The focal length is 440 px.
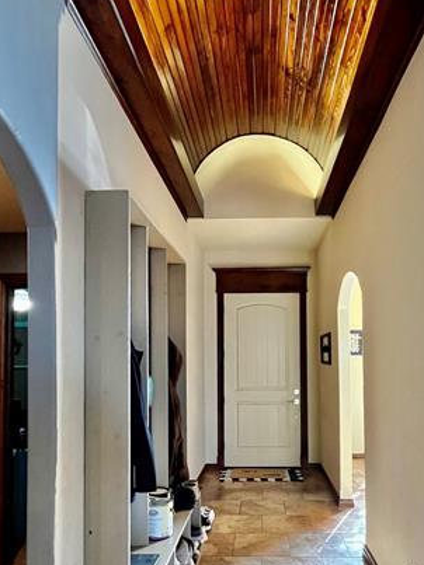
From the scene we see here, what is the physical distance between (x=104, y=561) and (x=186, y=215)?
316cm

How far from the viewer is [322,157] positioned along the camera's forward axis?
13.2 feet

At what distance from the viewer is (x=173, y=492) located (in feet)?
9.44

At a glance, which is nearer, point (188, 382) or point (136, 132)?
point (136, 132)

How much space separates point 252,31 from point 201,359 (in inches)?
137

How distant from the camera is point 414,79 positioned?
2.07m

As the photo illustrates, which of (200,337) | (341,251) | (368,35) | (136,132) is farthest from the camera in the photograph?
(200,337)

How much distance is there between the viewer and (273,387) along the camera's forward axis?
221 inches

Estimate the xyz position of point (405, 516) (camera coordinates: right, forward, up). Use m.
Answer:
(0.98, 1.99, -1.19)

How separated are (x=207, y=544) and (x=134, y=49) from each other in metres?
3.14

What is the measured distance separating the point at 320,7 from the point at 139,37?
1037 millimetres

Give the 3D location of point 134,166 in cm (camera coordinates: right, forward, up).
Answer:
(-44, 279, 66)

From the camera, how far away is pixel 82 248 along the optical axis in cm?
195

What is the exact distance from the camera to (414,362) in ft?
6.44

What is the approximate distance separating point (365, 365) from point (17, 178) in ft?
7.56

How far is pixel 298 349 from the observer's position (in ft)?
18.5

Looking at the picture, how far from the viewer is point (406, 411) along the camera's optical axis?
205 cm

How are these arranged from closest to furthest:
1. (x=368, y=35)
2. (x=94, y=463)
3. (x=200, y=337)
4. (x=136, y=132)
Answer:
(x=94, y=463) < (x=368, y=35) < (x=136, y=132) < (x=200, y=337)

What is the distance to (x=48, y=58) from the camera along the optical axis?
1.78 meters

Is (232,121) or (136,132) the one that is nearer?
(136,132)

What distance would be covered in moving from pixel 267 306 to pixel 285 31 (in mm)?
3471

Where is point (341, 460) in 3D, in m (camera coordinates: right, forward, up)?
(1.27, 3.96, -1.74)

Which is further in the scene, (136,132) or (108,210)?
(136,132)
